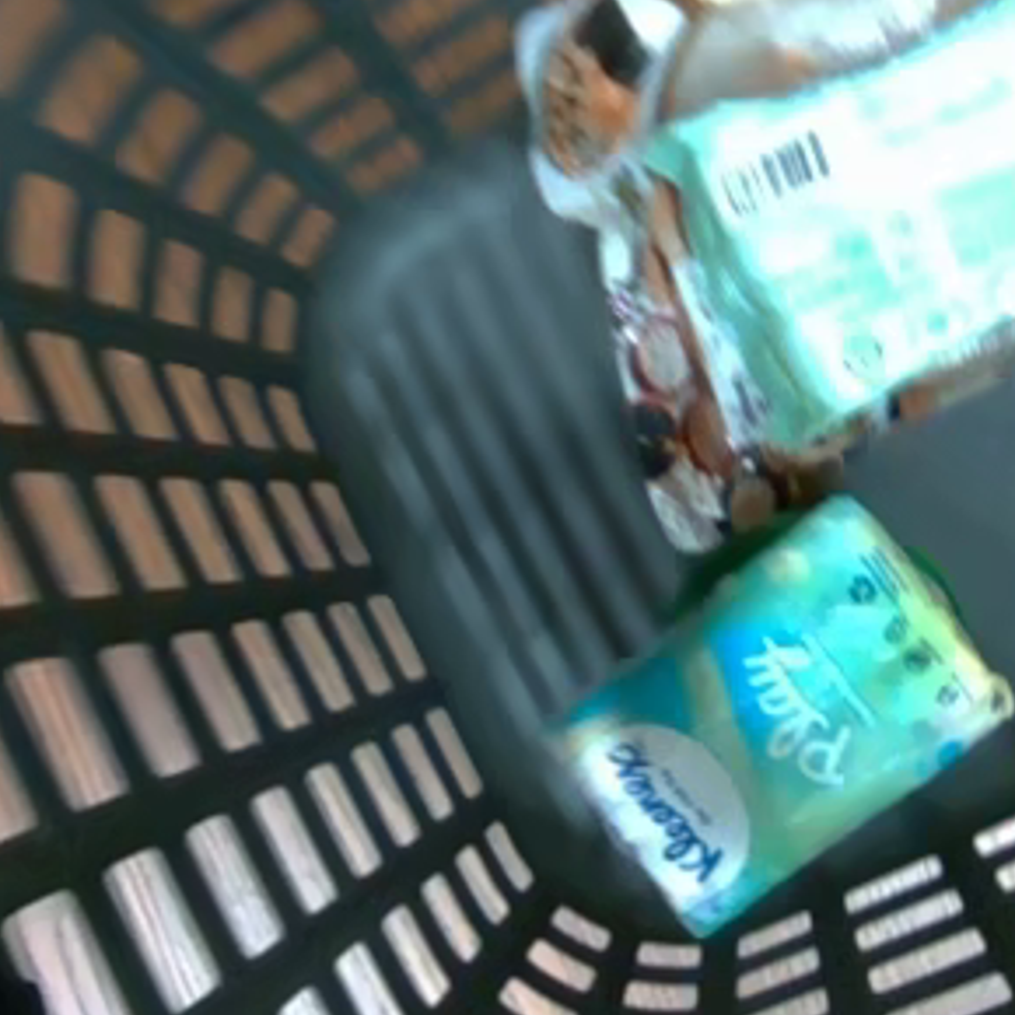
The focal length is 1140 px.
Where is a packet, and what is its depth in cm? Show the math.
Pixel: (817, 691)
Opposite edges: (625, 843), (940, 588)
Apparent size = sqrt((940 - 625)^2 + (843 - 588)^2) = 405 px
Actual size ≈ 7.6 cm
Depth = focal length * actual size / apparent size = 1140 * 7.6 / 405 = 21.4 cm
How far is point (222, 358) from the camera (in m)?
0.288
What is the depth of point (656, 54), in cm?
28.5
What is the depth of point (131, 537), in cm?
22.2
